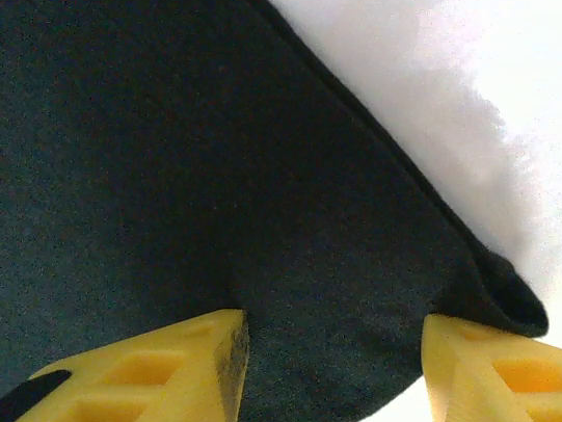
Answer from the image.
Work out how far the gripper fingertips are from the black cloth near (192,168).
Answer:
4.9 cm.
